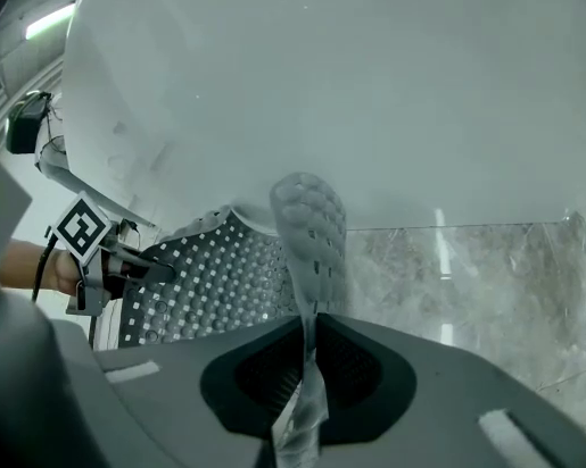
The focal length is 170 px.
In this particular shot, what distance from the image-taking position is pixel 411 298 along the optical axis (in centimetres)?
25.2

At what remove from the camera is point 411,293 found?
0.254 meters

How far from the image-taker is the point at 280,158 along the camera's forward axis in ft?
0.706

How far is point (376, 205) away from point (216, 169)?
0.874 ft

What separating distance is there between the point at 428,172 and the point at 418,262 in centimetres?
17.8

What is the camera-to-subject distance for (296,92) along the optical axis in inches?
5.23

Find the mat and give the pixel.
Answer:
(209, 268)

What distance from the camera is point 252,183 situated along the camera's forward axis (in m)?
0.278

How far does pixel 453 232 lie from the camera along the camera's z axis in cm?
25.0

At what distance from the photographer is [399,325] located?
244mm

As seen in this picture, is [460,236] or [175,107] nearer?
[175,107]

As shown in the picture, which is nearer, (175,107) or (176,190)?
(175,107)

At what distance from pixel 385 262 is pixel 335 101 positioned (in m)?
0.284

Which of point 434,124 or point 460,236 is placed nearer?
point 434,124

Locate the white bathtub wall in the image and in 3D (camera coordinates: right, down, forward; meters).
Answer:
[386, 82], at (0.074, -0.128, 0.101)

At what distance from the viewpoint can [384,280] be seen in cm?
29.0

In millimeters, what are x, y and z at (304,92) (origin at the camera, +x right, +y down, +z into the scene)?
(7, -130, 131)

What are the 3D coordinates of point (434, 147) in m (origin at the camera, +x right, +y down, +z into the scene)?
(0.151, -0.096, 0.138)

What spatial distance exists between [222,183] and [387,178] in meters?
0.269
